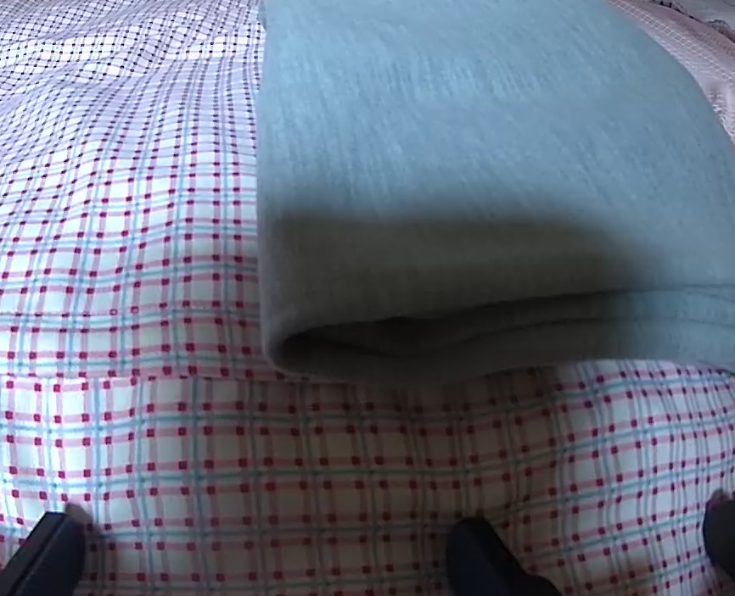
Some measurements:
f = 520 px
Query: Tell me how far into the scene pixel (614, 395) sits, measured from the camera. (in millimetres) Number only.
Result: 113
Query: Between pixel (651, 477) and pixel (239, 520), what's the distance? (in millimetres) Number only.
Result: 94
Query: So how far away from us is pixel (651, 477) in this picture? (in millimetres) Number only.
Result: 104
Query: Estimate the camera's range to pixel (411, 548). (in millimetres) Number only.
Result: 94
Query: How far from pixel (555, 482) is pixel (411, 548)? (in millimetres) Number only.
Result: 36
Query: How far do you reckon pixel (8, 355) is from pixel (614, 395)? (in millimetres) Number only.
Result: 142
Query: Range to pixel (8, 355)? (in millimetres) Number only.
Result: 98
